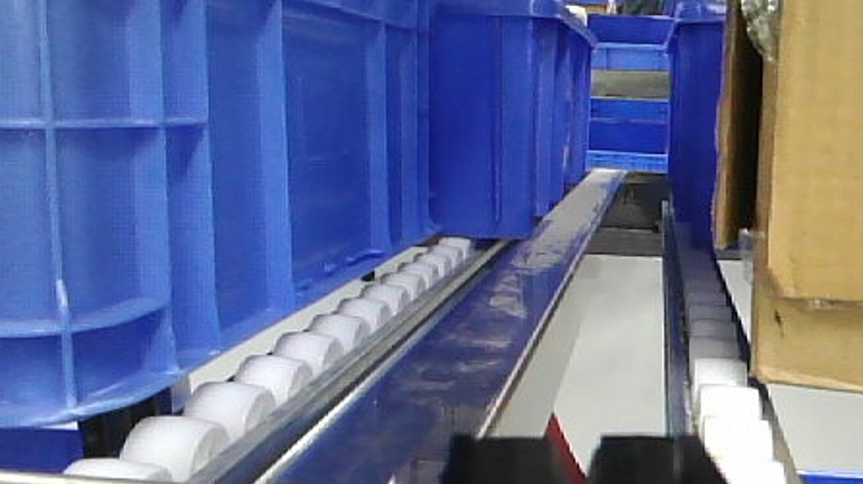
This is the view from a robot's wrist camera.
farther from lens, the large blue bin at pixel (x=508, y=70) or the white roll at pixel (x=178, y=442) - The large blue bin.
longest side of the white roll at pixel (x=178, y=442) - 2.6 cm.
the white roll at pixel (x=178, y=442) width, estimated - 1.7 cm.
